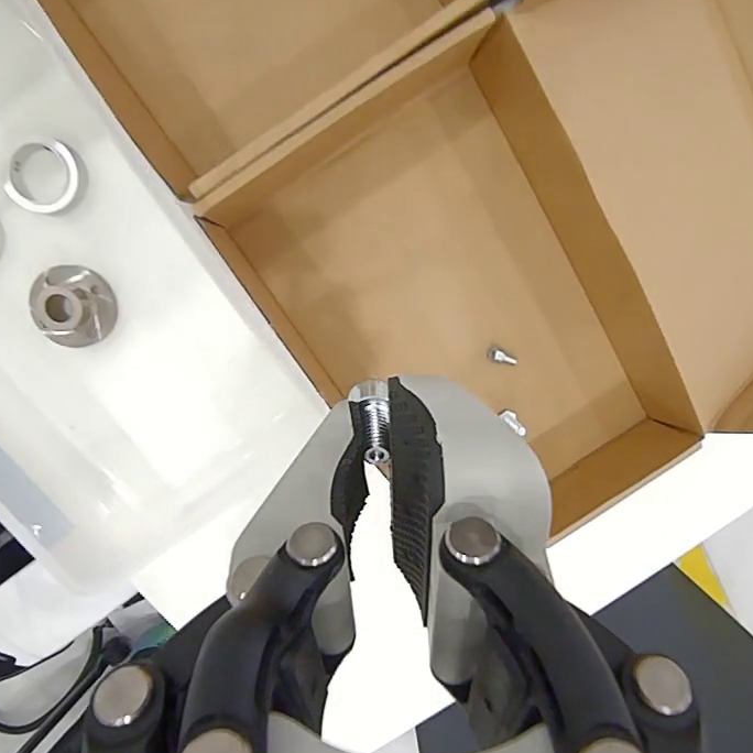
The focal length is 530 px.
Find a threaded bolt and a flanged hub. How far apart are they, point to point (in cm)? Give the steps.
Threaded bolt: pixel (368, 414), depth ≈ 12.7 cm
Flanged hub: pixel (68, 303), depth ≈ 35.3 cm
Difference across the image ≈ 23.9 cm
Depth difference = 35.3 - 12.7 = 22.6 cm
Total distance = sqrt(difference across the image^2 + depth difference^2) = sqrt(23.9^2 + 22.6^2) = 32.9 cm
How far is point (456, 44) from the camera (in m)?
0.301
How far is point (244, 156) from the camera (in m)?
0.297
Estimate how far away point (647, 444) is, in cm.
41.3
